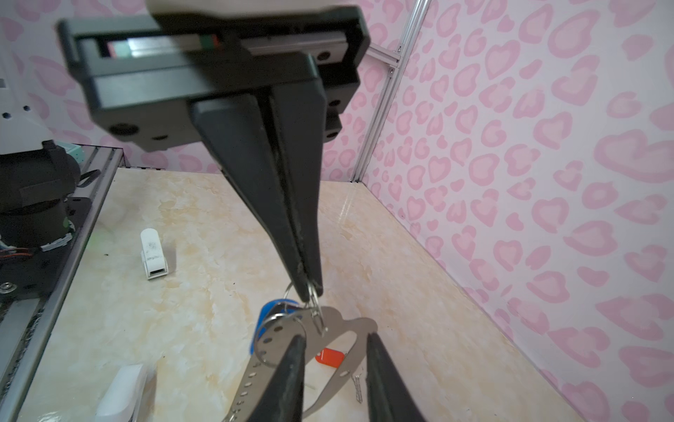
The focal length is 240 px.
What's the approach-axis offset to the red-tagged key from the fingertips? I need it in metres.
0.16m
The gripper should point straight at the red-tagged key. How far must it move in each in-plane direction? I need it in metres.
Left 0.00m; down 0.25m
